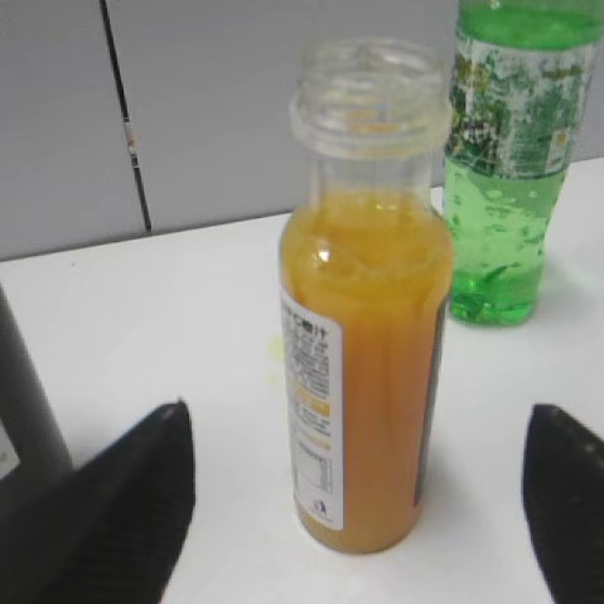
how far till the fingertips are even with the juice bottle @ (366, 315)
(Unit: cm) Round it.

Something like 5 cm.

